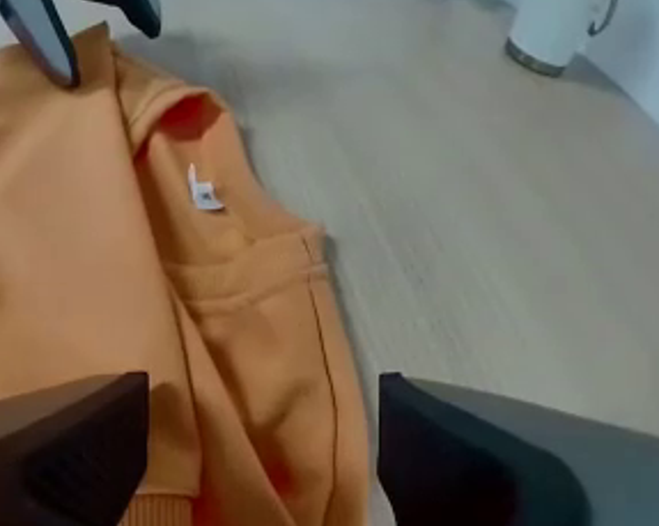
### closer to camera: the spot at (382, 249) or the spot at (515, 81)?
Looks like the spot at (382, 249).

### I'd like the distance from the camera to the spot at (35, 242). Measure in centimetres.
Roughly 13.2 cm.

### Length of the straight line joining the spot at (212, 132) and the spot at (276, 237)? Measure in centimetres.
Just about 8.4 cm.

### Find the distance between the spot at (276, 237) and the camera. Measure in centimetres.
Around 15.7 cm.

### How far back from the lens is the spot at (115, 221)? Measure in centimetres.
About 14.2 cm from the camera.

### What is the distance between the spot at (515, 81) and the spot at (382, 249), measured point to point? Measure in centimetres.
Looks like 24.2 cm.

### closer one? the spot at (329, 331) / the spot at (212, 132)
That's the spot at (329, 331).

